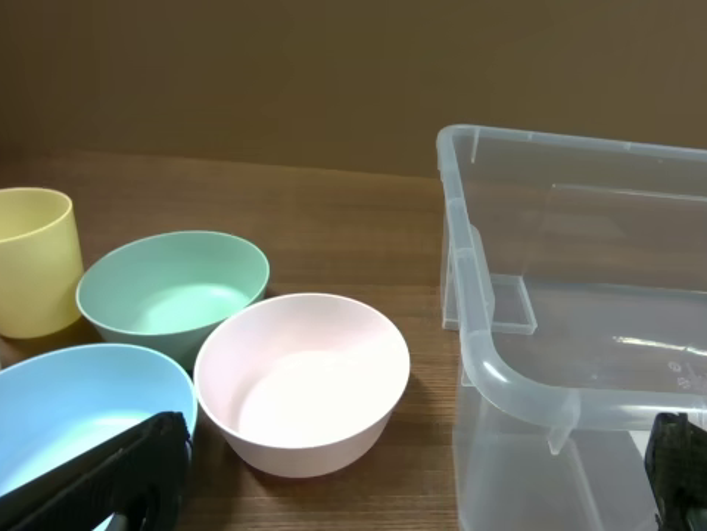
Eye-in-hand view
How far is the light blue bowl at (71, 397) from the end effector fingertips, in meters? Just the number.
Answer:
0.26
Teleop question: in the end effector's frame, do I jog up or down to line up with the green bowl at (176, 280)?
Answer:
down
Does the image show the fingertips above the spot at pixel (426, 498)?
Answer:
yes
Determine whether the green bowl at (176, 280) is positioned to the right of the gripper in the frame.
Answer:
no
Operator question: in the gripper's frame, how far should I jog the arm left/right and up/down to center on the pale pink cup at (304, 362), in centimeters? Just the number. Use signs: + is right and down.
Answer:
[-8, 13]
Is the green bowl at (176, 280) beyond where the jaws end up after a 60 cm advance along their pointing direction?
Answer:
no
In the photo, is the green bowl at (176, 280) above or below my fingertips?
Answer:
above
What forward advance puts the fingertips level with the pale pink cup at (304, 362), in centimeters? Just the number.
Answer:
19
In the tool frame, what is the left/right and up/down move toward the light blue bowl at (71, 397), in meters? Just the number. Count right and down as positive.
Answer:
[-0.19, 0.11]
